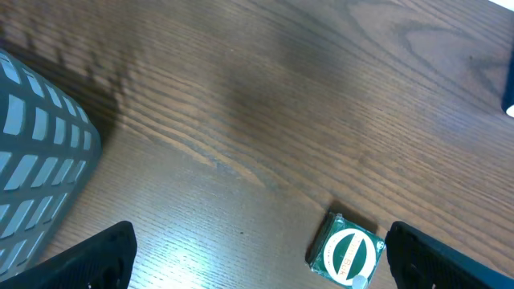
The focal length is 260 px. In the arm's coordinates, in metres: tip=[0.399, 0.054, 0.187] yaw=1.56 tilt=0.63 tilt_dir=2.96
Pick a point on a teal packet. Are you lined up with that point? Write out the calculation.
Teal packet: at (343, 258)
Going straight down, the gripper lands at: (236, 204)
Gap right in the picture ~ 0.109 m
Gap up in the picture ~ -0.053 m
Picture right, in the arm's axes = (cos(yaw), sin(yaw)) = (cos(1.56), sin(1.56)) = (0.011, 1.000)
Picture up, in the arm's axes = (-sin(yaw), cos(yaw)) = (-1.000, 0.011)
Move = gap right * picture right + gap up * picture up = 0.109 * (0.011, 1.000) + (-0.053) * (-1.000, 0.011) = (0.054, 0.108) m
New position = tip + move = (0.399, 0.054) + (0.054, 0.108) = (0.453, 0.162) m
Length of the move = sqrt(0.054**2 + 0.108**2) = 0.121 m
Lined up (within 0.02 m)? 0.121 >= 0.02, so no
